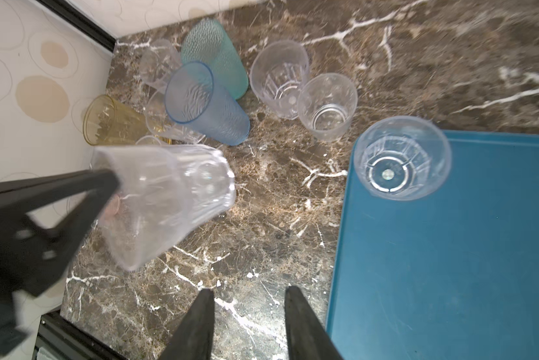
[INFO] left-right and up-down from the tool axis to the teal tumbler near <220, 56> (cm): left: 4.4, up: 8.8
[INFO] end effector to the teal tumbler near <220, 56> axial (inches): 11.8
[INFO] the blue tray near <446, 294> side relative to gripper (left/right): right
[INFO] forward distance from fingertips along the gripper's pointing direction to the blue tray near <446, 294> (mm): 114
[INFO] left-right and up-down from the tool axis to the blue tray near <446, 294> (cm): right: 23.5, down: 14.8
